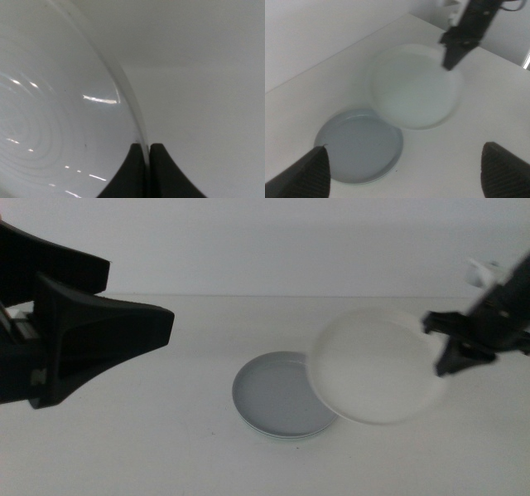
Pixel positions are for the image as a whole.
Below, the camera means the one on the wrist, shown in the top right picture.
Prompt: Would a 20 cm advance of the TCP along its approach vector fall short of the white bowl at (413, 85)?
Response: Yep.

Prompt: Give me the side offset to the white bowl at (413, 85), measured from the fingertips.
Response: About 3.0 cm to the right.

